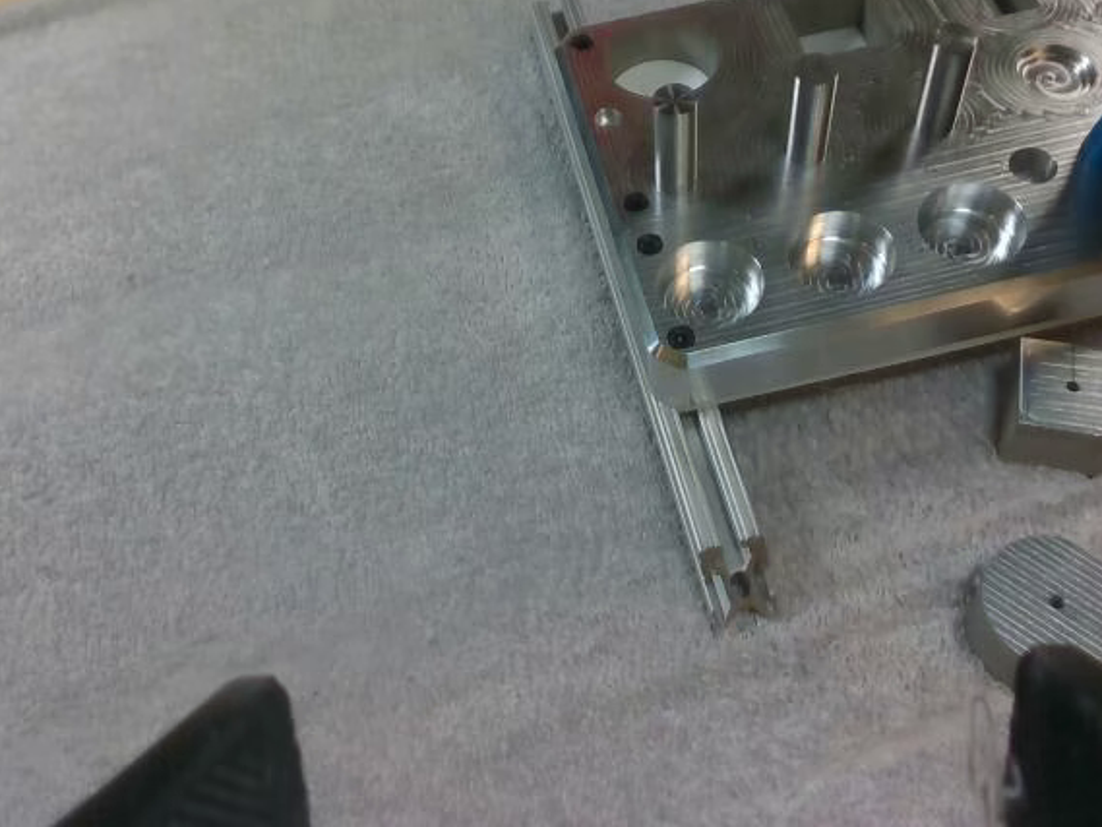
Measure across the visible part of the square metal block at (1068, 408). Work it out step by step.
True span ≈ 4.6 cm
Edge pixels: (1058, 467), (1080, 347)
Span in pixels = √((1080 - 1058)² + (467 - 347)²) = 122 px
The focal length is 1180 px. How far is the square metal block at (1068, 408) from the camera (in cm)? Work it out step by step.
Depth = focal length · true span / span in pixels = 1180 · 4.6 / 122 = 44.5 cm
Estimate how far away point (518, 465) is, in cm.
47.1
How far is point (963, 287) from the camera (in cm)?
44.0
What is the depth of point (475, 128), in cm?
57.2
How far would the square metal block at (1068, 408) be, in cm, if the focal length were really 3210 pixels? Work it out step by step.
Depth = focal length · true span / span in pixels = 3210 · 4.6 / 122 = 121.0 cm
